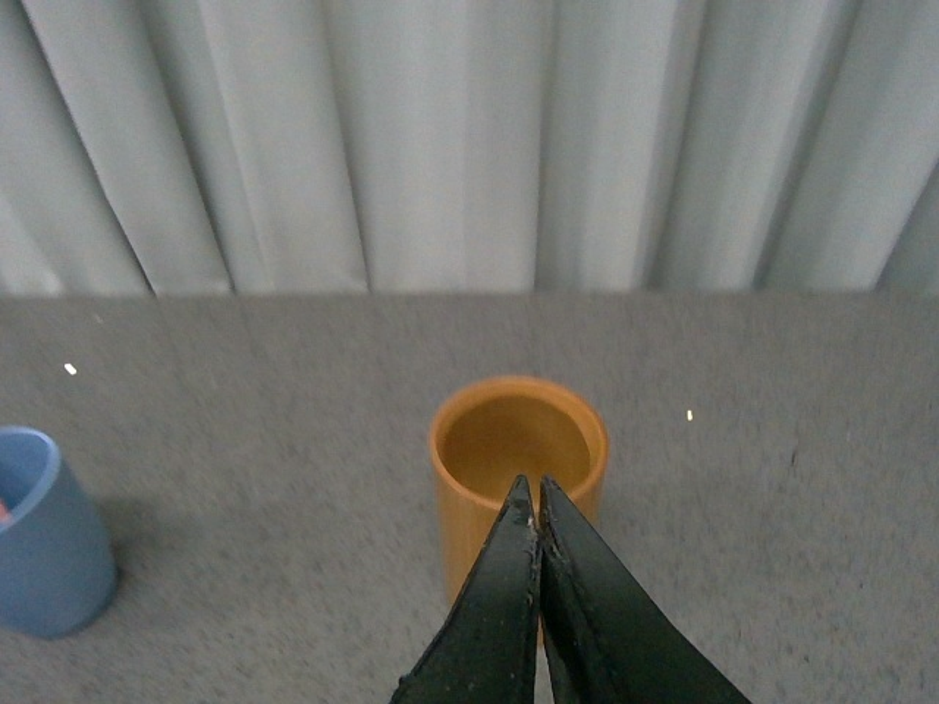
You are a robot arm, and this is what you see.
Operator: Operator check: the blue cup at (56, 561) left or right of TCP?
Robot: Left, that's it.
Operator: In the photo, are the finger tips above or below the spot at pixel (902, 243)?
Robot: The finger tips appear below the spot at pixel (902, 243) in the photo.
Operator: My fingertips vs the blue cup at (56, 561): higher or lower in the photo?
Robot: In the photo, the fingertips appear higher than the blue cup at (56, 561).
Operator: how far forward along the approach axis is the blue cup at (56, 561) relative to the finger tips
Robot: That'd be 12.7 centimetres.
